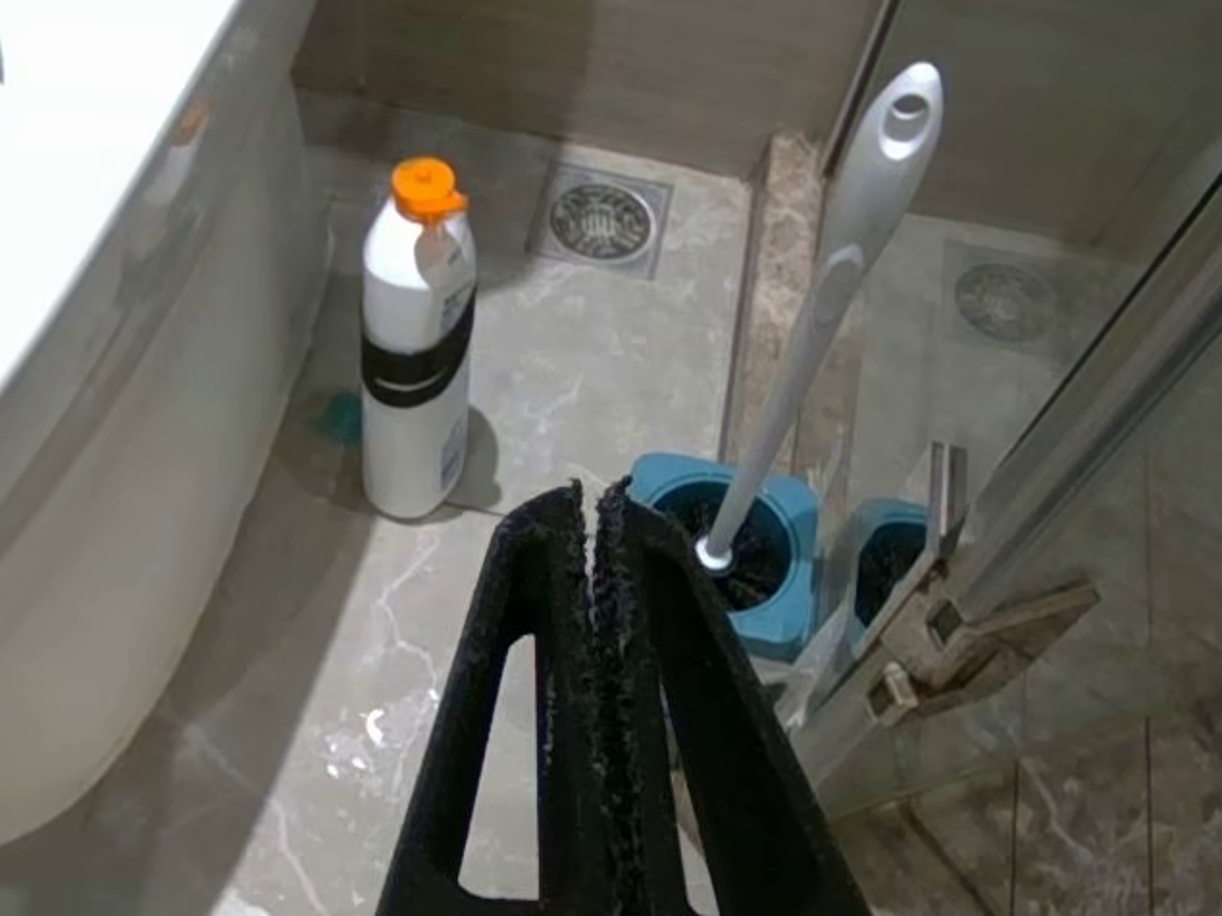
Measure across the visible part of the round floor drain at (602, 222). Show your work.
Real size ≈ 7.7 cm
Edges: (549, 222), (651, 222)
Apparent size = 651 - 549 = 102 px
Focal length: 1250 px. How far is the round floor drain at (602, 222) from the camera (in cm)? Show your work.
Distance from the camera = focal length · real size / apparent size = 1250 · 7.7 / 102 = 94.4 cm
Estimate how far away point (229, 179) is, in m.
0.509
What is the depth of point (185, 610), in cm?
72.5
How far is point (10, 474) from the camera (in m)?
0.408
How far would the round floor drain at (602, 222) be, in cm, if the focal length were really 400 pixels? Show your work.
Distance from the camera = focal length · real size / apparent size = 400 · 7.7 / 102 = 30.2 cm
